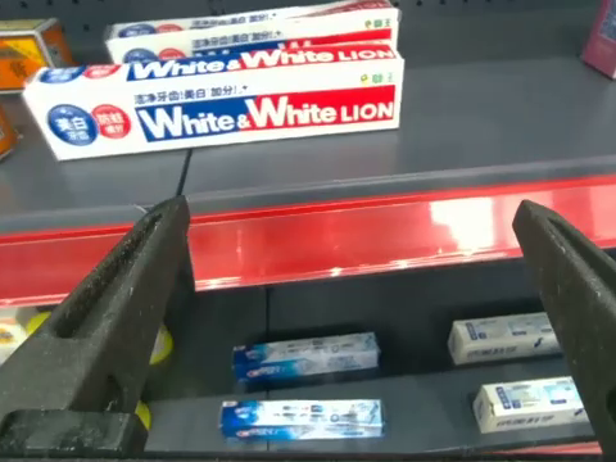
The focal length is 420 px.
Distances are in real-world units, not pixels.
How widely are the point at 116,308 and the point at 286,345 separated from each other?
532 mm

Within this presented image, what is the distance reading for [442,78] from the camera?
320mm

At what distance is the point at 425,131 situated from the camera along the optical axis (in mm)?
260

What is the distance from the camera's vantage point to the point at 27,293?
0.740 feet

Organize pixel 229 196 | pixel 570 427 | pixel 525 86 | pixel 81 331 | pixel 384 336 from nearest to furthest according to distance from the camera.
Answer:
pixel 81 331, pixel 229 196, pixel 525 86, pixel 570 427, pixel 384 336

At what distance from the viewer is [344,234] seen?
221 millimetres

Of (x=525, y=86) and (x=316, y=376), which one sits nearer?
(x=525, y=86)

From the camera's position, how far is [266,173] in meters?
0.23

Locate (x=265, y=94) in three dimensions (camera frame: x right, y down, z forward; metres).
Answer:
(-0.025, -0.079, 0.243)

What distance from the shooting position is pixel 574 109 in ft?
0.89

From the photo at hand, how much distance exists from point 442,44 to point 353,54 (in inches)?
6.93

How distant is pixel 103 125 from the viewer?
9.64 inches

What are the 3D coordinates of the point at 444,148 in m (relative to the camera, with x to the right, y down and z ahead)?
(0.080, -0.048, 0.244)

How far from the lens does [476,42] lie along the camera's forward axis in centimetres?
37.3

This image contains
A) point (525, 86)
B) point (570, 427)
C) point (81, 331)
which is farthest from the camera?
point (570, 427)

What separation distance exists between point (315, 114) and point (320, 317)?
0.47 m

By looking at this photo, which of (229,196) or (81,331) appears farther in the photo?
(229,196)

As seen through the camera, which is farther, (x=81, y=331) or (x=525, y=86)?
(x=525, y=86)

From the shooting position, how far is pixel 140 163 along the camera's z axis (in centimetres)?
25.0

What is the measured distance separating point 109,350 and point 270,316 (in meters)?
0.61

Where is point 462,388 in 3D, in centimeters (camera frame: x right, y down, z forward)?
(21.7, 22.1, 58.0)

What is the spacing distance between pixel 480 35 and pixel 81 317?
0.42m

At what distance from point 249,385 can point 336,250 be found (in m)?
0.44
